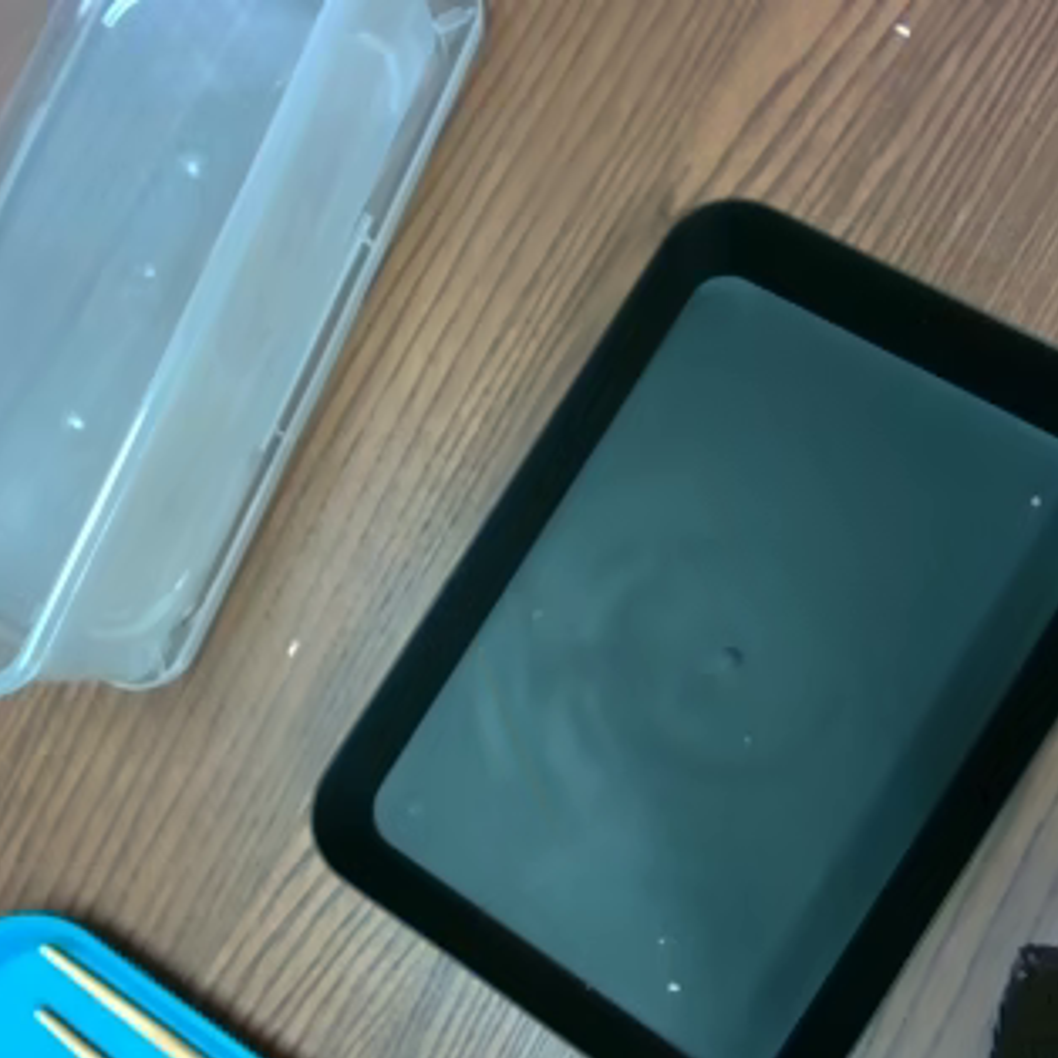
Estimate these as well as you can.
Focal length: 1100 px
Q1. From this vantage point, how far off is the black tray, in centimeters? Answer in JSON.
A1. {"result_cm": 39}

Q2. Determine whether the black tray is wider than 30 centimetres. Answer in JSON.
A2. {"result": false}

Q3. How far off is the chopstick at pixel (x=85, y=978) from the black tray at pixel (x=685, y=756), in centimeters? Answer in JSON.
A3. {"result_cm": 24}

